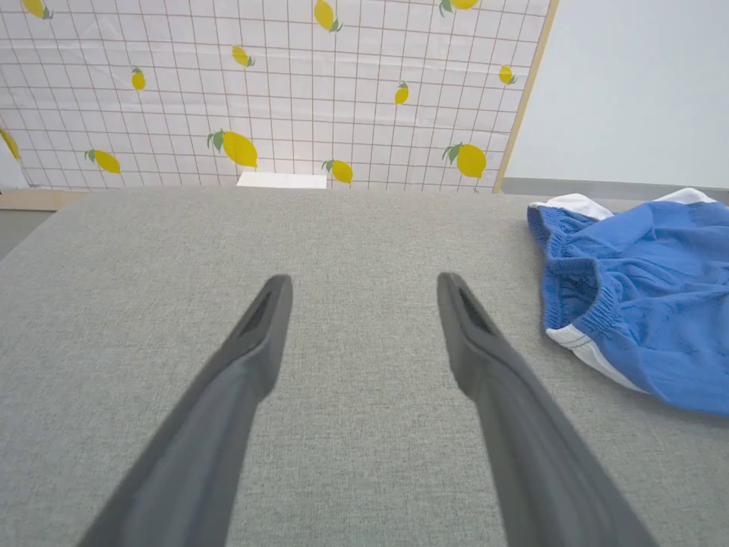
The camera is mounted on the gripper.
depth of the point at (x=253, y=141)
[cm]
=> 89.9
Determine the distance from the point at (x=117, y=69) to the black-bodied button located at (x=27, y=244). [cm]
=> not in frame
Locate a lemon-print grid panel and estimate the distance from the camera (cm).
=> (x=260, y=91), 82.4 centimetres
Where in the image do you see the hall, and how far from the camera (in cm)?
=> not in this picture
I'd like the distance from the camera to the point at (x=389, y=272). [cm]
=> 33.2
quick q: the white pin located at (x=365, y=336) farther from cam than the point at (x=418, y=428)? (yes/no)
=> can't see any white pin
